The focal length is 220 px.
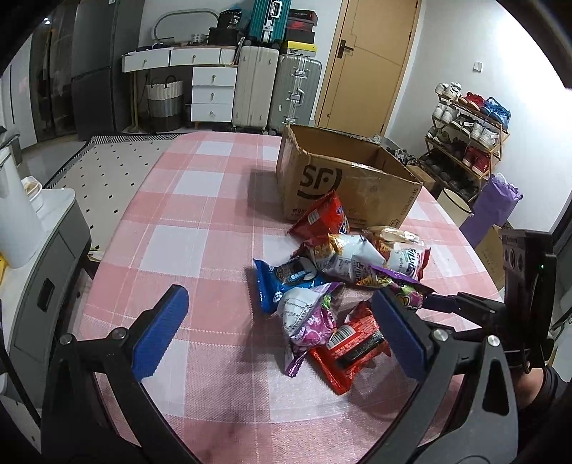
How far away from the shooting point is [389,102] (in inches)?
89.75

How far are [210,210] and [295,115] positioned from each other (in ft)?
5.88

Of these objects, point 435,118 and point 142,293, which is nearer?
point 142,293

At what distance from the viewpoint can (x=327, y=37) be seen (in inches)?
66.44

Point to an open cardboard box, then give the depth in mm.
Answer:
[343,178], 293 mm

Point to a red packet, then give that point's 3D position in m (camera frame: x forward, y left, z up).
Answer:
[350, 346], at (0.169, -0.063, -0.111)

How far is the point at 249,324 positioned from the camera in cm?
21.5

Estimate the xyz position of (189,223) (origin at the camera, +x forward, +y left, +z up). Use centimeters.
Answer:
(30.7, 13.5, 0.0)

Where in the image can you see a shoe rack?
(465, 143)

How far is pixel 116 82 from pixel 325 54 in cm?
210.8

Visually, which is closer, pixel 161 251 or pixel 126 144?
pixel 161 251

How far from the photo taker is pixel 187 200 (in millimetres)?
344

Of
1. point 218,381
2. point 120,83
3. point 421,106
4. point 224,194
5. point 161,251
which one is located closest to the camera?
point 218,381

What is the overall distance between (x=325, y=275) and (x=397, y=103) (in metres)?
2.97

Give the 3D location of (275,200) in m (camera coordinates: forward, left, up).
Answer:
(0.386, 0.009, 0.041)

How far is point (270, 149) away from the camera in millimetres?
551

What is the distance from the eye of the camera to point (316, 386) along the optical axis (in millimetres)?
172

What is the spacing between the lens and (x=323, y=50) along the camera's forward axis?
180.2 centimetres

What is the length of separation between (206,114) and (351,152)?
5.709 ft

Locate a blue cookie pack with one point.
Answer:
[286, 282]

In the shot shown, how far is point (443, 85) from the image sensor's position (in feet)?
4.26
